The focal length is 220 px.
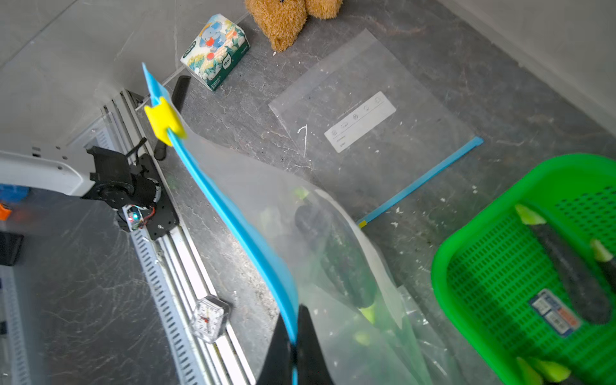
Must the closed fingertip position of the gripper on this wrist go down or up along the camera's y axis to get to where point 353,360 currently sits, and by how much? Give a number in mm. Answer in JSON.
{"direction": "down", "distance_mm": 133}

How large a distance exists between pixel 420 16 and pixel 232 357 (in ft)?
2.420

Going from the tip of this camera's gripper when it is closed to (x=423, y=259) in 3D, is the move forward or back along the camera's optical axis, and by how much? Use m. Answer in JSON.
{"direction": "forward", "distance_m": 0.267}

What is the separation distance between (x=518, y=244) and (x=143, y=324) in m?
0.691

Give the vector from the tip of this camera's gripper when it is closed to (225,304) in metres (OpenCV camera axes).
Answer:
(-0.136, 0.146, 0.311)

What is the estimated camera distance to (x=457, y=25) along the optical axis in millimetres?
433

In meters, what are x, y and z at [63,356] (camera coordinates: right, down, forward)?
(-0.504, 0.330, 0.465)

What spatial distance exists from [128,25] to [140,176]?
340mm

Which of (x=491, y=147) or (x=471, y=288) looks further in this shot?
(x=491, y=147)

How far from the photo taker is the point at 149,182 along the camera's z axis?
473 millimetres

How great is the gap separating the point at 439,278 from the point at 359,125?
283 millimetres

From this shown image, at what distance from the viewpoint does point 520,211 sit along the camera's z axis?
1.095ft

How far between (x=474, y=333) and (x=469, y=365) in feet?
0.395

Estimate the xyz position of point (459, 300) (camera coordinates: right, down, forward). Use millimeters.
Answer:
(256, 157, 337)

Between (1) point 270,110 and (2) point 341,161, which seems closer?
(2) point 341,161

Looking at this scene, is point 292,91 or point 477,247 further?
point 292,91

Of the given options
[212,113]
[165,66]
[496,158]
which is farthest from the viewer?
[165,66]

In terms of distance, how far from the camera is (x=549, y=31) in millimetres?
365

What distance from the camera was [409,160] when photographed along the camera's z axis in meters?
0.399

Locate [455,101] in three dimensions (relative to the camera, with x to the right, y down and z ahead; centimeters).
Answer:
(29.9, -16.0, 40.4)

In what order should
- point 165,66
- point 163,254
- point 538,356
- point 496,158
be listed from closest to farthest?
point 538,356, point 496,158, point 163,254, point 165,66

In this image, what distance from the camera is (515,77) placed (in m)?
0.390

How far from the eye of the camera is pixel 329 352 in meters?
0.067

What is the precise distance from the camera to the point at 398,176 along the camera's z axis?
39.8 cm

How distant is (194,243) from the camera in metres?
0.457

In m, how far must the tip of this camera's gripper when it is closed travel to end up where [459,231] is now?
0.278

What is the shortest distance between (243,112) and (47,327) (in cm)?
63.8
